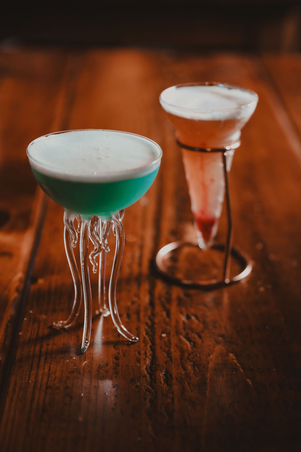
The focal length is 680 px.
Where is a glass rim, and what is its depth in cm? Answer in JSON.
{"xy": [97, 175], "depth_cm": 45.2}
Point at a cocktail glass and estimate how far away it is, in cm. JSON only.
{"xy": [93, 203], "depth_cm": 47.1}
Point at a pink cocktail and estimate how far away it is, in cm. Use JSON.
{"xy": [206, 165], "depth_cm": 59.7}
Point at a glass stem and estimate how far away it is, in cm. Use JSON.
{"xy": [86, 284], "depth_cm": 51.3}
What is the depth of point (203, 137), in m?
0.56
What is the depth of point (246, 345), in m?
0.51
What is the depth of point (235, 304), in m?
0.56
